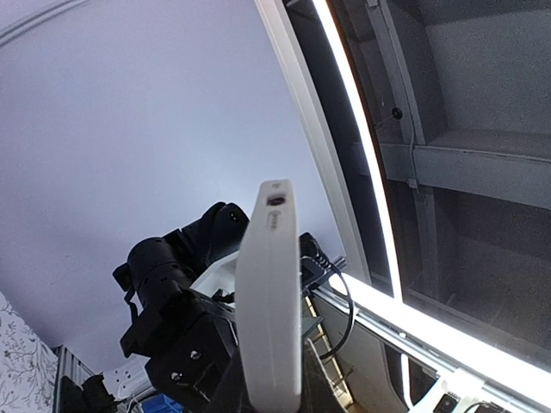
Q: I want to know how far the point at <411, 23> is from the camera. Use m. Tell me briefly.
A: The point at <411, 23> sits about 1.89 m away.
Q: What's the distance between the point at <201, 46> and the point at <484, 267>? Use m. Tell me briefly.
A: Best guess: 3.27 m.
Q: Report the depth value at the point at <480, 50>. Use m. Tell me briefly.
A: Approximately 1.68 m.
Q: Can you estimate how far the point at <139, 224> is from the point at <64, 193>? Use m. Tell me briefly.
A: That's roughly 0.20 m.
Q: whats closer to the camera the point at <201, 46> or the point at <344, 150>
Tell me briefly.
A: The point at <201, 46> is closest.
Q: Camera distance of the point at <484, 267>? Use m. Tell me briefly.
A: The camera is 2.54 m from the point at <484, 267>.
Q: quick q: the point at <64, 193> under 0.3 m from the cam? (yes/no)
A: no
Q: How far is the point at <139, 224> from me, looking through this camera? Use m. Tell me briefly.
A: Close to 0.67 m.
